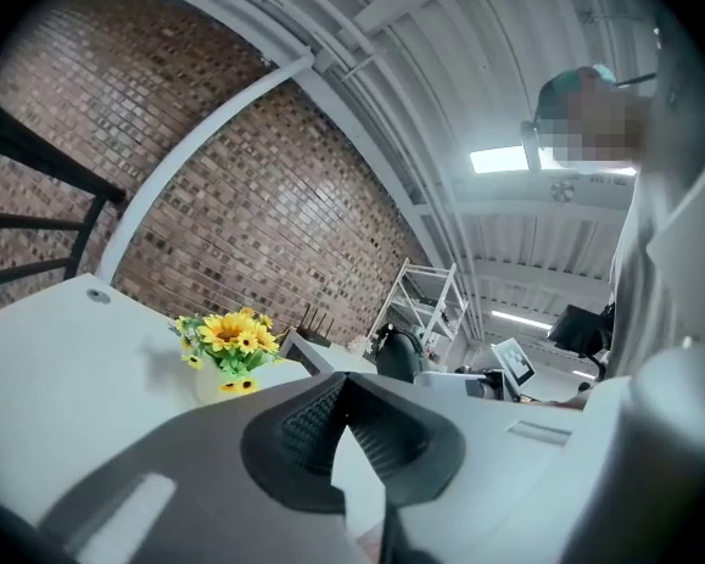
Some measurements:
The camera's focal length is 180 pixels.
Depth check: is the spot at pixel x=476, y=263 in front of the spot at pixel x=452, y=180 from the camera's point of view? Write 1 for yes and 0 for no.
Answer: 0
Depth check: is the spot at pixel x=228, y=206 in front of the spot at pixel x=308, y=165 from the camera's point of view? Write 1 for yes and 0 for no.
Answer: 1
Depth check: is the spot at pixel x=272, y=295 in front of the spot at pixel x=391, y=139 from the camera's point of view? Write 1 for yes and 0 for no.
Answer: 1
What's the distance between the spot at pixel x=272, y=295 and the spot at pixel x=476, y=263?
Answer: The Euclidean distance from the spot at pixel x=272, y=295 to the spot at pixel x=476, y=263 measures 3.08 m.
